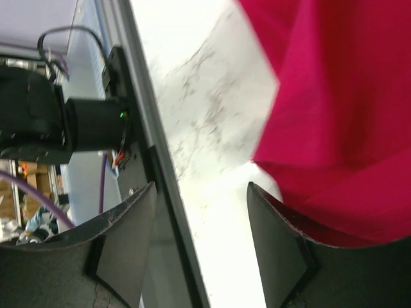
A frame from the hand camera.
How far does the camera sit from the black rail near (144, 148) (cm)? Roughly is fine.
28
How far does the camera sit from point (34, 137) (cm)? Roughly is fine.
22
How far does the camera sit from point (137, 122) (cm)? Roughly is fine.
29
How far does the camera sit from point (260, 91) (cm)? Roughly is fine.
16
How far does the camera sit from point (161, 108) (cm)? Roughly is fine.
26
